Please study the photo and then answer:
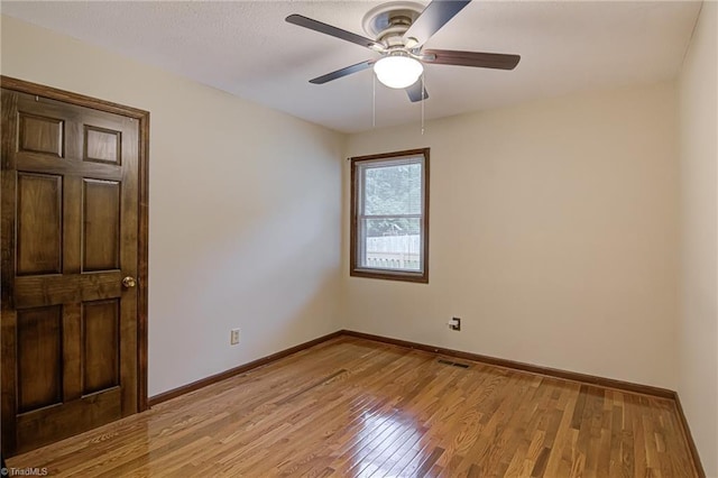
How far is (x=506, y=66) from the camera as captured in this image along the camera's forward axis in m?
2.11

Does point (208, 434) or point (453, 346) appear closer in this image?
point (208, 434)

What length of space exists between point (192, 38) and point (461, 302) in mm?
3156

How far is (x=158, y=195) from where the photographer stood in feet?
9.39

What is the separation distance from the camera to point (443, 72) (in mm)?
2873

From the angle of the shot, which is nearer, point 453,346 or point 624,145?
point 624,145

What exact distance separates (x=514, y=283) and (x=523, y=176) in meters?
0.98

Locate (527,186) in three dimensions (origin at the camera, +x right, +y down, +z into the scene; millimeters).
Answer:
(1522, -470, 3535)

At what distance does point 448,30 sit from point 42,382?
10.3 feet

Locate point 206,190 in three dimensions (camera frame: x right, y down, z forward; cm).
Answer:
(-124, -40, 319)

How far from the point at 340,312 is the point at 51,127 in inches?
130

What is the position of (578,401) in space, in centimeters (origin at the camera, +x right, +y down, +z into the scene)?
(164, 121, 293)

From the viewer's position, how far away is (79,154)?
95.7 inches

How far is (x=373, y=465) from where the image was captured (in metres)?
2.13

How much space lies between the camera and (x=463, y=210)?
12.8ft

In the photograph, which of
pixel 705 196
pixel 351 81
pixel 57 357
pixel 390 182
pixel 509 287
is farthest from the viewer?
pixel 390 182

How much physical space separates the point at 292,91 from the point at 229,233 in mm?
1322

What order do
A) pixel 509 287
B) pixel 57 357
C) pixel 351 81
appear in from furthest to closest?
pixel 509 287 > pixel 351 81 > pixel 57 357

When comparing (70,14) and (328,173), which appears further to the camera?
(328,173)

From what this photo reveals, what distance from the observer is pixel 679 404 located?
2.77 metres

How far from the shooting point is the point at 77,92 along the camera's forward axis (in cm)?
244

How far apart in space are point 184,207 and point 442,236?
244 centimetres

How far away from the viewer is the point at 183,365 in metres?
3.04
